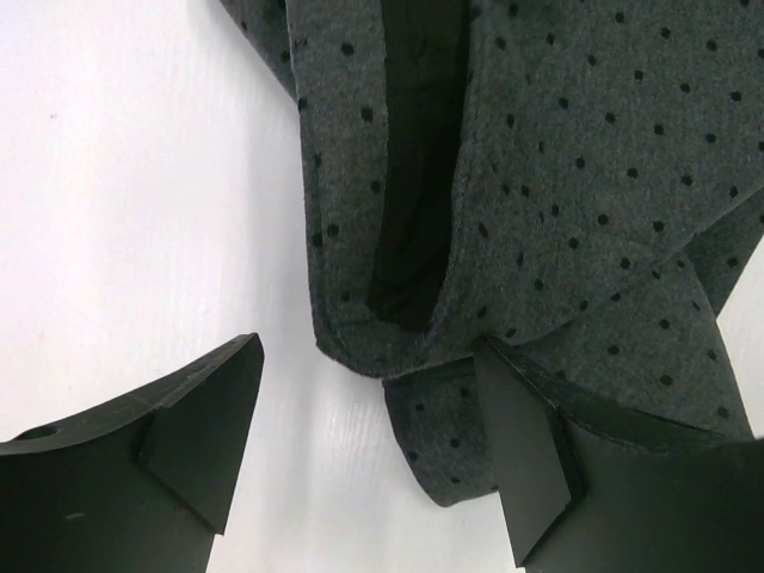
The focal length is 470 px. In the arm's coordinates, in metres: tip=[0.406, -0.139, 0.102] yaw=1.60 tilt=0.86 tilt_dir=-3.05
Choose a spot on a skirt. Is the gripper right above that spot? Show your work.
Skirt: pixel (448, 430)
Spot straight below the gripper: (367, 344)
Error right in the image ≈ 0.030 m
Error up in the image ≈ -0.049 m
Image right, in the arm's axes = (cos(yaw), sin(yaw)) = (cos(1.60), sin(1.60)) = (-0.029, 1.000)
Image up, in the arm's axes = (-sin(yaw), cos(yaw)) = (-1.000, -0.029)
Move = error right × image right + error up × image up = 0.030 × (-0.029, 1.000) + (-0.049) × (-1.000, -0.029) = (0.048, 0.031) m
Target = tip + move = (0.406, -0.139) + (0.048, 0.031) = (0.454, -0.108) m
Length of the move = √(0.048² + 0.031²) = 0.057 m
Lined up (within 0.02 m)? 0.057 ≥ 0.02, so no
